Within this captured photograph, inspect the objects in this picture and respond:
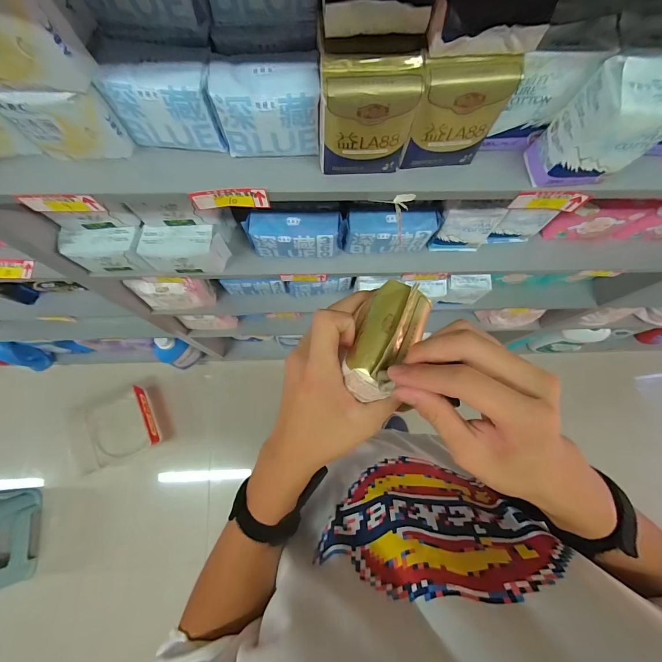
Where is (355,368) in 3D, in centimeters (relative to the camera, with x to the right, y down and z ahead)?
(1.8, 2.7, 24.9)

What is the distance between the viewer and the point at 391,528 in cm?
29.6

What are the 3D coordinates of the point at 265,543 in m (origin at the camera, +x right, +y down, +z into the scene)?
(-0.061, 0.197, 0.313)

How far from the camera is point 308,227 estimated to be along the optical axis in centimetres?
56.1

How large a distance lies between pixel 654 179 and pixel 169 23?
0.630m

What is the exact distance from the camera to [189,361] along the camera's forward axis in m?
1.373

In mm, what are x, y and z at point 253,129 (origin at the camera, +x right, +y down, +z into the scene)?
(-82, -216, 361)

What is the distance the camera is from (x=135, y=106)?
0.347m

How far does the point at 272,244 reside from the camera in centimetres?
57.1

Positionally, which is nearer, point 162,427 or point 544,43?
point 544,43

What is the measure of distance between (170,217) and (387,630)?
562 mm

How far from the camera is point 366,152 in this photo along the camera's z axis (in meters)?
0.364

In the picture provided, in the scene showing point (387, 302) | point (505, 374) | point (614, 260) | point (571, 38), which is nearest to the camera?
point (505, 374)

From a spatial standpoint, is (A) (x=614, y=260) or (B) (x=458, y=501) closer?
(B) (x=458, y=501)

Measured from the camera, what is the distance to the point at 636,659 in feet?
0.596

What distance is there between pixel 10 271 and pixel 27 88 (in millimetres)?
452

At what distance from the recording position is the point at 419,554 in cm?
26.3

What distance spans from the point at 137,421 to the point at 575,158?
5.559ft

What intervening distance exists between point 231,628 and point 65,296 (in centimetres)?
131.4

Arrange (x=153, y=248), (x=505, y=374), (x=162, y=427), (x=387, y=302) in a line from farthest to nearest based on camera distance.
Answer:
(x=162, y=427)
(x=153, y=248)
(x=387, y=302)
(x=505, y=374)

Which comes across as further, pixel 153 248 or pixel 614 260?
pixel 614 260

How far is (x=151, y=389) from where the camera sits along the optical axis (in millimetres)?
1512

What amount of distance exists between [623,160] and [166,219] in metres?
0.603
